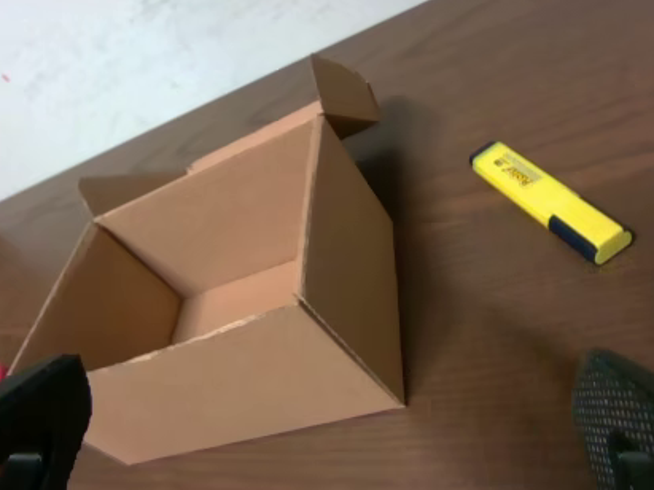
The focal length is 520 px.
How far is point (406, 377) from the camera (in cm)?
26.8
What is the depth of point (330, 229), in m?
0.25
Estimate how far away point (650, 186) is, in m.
0.27
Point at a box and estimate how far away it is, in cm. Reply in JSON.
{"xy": [221, 306], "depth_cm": 39.1}
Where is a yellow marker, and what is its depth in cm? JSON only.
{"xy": [595, 236], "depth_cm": 25.0}
